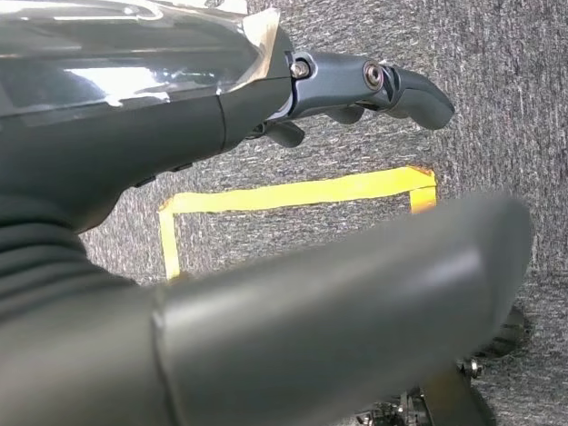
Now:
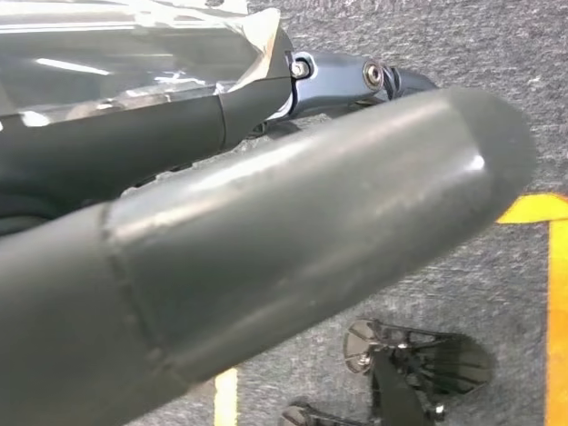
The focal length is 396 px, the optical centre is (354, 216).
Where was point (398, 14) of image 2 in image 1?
out of view
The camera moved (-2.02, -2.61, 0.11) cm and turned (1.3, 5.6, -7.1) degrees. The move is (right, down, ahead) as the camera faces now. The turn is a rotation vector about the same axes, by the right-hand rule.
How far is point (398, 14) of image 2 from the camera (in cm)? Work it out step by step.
In image 1: out of view, so can't triangulate
Estimated depth ~ 33.9 cm
